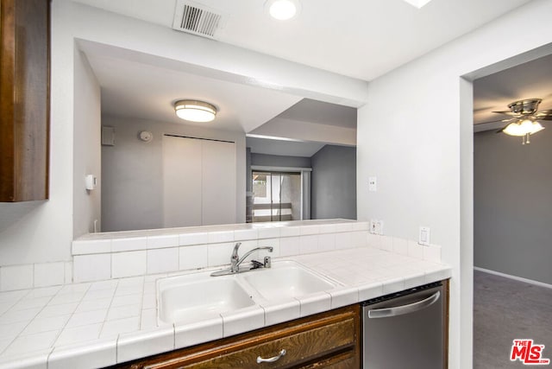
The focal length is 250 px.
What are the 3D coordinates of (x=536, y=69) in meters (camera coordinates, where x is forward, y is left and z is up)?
(2.09, -2.20, 0.97)

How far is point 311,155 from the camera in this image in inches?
255

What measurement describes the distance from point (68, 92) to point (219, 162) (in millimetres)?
2422

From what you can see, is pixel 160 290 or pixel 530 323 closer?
pixel 160 290

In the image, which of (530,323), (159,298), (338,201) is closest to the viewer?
(159,298)

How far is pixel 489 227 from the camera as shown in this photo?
13.6ft

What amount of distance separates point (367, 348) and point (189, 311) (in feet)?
3.01

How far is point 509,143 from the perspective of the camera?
390cm

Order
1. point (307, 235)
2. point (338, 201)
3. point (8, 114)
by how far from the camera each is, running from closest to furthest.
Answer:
point (8, 114) → point (307, 235) → point (338, 201)

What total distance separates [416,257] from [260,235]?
3.53ft

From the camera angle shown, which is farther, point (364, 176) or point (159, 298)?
point (364, 176)

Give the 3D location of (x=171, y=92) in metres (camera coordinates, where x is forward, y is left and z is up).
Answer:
(2.20, 0.93, 0.81)

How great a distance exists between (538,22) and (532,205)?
12.1 feet

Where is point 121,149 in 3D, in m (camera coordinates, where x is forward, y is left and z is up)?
(3.01, 1.89, 0.42)

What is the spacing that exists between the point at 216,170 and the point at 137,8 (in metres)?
2.44

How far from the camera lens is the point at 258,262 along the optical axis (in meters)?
1.55

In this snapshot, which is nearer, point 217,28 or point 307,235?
point 217,28

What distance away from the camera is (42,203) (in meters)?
1.16

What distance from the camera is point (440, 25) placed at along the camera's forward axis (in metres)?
1.39

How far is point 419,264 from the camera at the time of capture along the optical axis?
157cm

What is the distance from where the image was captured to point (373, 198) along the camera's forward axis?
203 cm

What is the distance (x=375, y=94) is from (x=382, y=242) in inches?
47.3

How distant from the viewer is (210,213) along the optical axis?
3.55 metres
